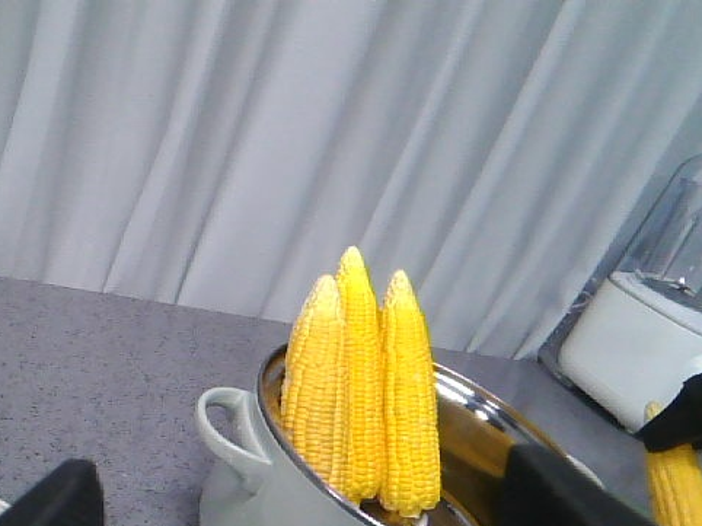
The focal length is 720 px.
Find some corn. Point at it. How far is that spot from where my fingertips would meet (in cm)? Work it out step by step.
Where the fingertips would meet: pixel (302, 499), depth ≈ 12.0 cm
Corn: pixel (409, 491), depth ≈ 49.4 cm
Ahead = object depth - fingertip depth = 49.4 - 12.0 = 37.4 cm
Right of the fingertips ≈ 7.5 cm
Down from the fingertips ≈ 8.7 cm
Total distance = √(ahead² + right² + down²) = √(37.4² + 7.5² + 8.7²) = 39.1 cm
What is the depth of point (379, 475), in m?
0.489
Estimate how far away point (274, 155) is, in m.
0.759
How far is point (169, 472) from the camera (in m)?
0.556
